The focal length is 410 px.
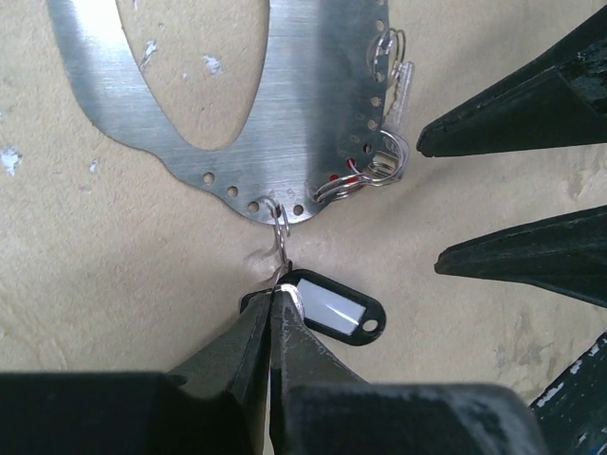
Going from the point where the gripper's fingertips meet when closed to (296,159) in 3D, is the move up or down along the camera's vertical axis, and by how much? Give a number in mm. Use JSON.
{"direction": "up", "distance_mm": 53}

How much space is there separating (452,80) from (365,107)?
0.05m

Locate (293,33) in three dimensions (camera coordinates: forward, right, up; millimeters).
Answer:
(154, -4, 73)

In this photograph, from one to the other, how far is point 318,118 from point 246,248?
0.06m

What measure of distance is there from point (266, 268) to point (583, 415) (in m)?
0.24

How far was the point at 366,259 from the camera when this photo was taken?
0.584 ft

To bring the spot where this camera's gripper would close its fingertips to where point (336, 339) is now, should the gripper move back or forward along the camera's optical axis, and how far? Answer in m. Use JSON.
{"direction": "forward", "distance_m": 0.018}

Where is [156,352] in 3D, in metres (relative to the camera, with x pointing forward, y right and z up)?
(0.141, -0.052, -0.044)

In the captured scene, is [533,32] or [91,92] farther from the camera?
[533,32]

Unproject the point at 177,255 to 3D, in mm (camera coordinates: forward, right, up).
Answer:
(142, -44, -10)

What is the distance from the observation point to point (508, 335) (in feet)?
0.74

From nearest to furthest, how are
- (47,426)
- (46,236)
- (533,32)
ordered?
(47,426), (46,236), (533,32)

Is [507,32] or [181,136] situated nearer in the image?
[181,136]

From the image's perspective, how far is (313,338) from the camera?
9.8 cm

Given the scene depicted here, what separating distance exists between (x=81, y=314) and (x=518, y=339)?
21.9 cm

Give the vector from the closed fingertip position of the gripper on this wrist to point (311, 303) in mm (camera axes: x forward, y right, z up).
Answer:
(10, 14, -3)

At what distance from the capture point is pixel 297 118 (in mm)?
157

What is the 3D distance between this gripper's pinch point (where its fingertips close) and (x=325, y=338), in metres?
0.04

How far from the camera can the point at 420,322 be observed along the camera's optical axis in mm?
195

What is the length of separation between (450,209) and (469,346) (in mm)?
73

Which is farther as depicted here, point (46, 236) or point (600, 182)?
point (600, 182)

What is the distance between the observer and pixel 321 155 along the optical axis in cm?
16.2

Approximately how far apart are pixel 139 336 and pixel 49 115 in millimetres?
76

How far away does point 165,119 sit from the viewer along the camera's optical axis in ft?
0.45

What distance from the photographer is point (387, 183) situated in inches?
7.06

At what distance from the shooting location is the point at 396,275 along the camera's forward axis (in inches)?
7.32

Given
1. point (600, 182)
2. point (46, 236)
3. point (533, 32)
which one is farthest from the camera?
point (600, 182)
